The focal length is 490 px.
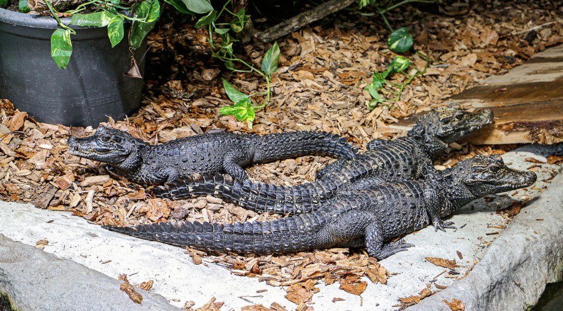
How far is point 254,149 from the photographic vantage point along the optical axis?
187 inches

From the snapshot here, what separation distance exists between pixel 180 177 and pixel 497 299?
2.70 metres

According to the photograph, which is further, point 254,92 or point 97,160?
point 254,92

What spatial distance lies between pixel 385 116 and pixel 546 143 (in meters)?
1.64

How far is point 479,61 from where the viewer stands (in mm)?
6453

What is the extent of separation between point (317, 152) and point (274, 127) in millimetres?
580

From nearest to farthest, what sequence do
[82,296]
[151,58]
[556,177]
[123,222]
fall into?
[82,296] < [123,222] < [556,177] < [151,58]

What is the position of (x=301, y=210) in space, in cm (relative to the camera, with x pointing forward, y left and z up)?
(426, -17, -48)

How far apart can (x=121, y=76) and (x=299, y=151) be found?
1843mm

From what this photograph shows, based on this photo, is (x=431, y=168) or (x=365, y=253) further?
(x=431, y=168)

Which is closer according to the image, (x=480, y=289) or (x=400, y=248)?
(x=480, y=289)

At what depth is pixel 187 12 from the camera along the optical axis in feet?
15.8

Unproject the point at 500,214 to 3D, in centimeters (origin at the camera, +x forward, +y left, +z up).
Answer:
(441, -197, -53)

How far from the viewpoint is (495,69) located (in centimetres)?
630

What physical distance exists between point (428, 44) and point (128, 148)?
4449mm

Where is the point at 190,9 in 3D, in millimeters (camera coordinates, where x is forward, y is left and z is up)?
(4297, 801, 1284)

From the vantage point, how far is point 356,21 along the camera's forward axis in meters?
6.96

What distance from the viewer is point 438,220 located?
14.0 ft

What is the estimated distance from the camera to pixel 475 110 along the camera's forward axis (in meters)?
5.38

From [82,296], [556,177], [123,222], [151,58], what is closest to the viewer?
[82,296]

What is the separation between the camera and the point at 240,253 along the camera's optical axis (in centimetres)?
377

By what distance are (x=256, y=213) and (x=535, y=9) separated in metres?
5.93

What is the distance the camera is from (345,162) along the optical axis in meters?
4.79
